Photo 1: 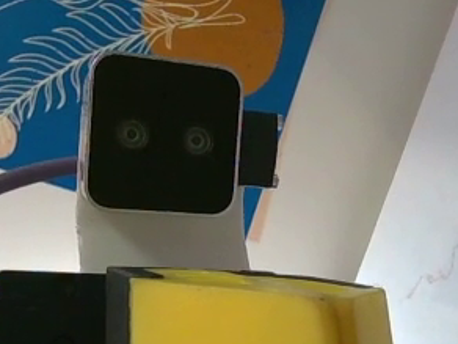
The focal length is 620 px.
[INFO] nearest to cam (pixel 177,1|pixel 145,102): pixel 145,102
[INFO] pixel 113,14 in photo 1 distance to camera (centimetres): 69.9
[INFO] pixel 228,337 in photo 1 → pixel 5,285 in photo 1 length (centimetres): 8.0
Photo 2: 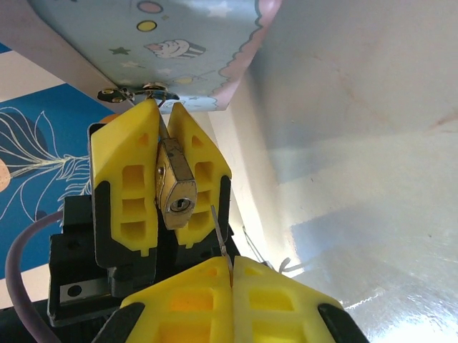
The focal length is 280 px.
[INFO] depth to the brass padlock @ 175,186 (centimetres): 10.2
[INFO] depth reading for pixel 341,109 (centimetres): 11.2
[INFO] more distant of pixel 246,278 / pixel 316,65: pixel 316,65
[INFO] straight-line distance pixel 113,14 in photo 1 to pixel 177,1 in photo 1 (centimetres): 7.2
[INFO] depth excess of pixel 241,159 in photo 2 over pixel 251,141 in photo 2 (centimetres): 11.5
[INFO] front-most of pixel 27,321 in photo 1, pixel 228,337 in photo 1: pixel 228,337 in photo 1
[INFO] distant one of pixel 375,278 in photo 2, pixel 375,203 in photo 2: pixel 375,278 in photo 2
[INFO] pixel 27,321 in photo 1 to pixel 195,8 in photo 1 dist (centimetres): 59.4
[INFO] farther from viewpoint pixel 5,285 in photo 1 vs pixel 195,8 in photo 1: pixel 195,8 in photo 1
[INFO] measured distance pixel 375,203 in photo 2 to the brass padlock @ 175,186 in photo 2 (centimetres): 7.8
